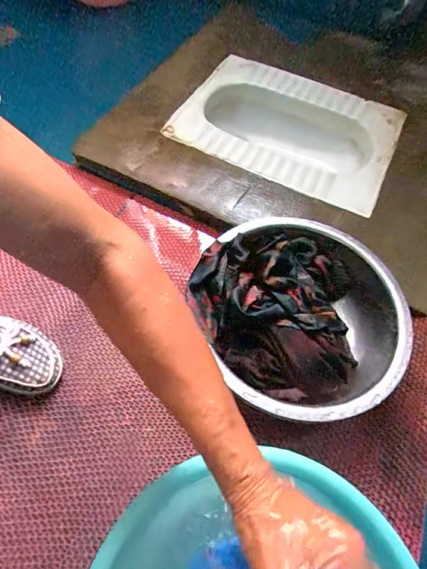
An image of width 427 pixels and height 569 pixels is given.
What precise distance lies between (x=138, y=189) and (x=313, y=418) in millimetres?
541

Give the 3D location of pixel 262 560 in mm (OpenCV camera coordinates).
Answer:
(32, 180, 221)

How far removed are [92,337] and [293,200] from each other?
46.0 cm

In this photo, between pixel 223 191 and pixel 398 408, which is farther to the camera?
pixel 223 191

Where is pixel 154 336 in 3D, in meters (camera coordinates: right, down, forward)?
(-0.046, 0.040, 0.264)

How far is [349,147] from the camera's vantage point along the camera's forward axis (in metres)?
0.877

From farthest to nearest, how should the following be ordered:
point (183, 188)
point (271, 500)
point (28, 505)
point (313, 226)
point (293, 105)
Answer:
1. point (293, 105)
2. point (183, 188)
3. point (313, 226)
4. point (28, 505)
5. point (271, 500)

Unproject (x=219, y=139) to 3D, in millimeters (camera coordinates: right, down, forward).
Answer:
(15, -340, 801)

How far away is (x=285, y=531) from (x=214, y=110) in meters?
0.950

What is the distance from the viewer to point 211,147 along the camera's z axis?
83.2 cm

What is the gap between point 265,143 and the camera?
909 millimetres

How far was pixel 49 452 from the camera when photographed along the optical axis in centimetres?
47.3

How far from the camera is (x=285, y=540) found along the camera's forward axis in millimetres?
224

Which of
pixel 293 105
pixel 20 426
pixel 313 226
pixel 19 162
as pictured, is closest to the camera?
pixel 19 162

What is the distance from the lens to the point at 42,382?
49.1 cm

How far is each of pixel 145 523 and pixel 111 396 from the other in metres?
0.195

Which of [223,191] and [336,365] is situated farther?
[223,191]

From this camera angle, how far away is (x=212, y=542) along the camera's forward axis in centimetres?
35.2

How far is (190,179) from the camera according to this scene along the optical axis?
0.703 m

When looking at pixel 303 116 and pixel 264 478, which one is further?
pixel 303 116

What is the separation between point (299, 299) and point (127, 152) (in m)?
0.483

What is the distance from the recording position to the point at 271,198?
27.25 inches

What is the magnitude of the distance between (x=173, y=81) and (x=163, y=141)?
11.7 cm
